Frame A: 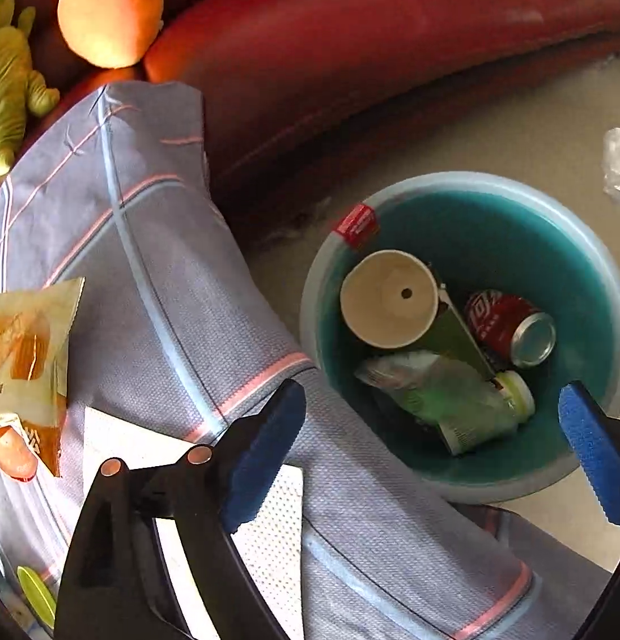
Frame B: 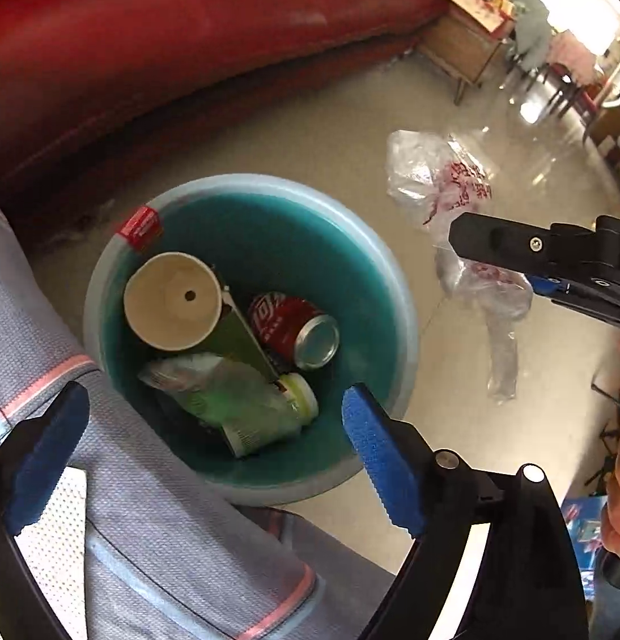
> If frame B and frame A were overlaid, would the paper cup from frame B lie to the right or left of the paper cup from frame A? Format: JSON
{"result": "left"}
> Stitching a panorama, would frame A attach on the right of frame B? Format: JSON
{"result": "no"}
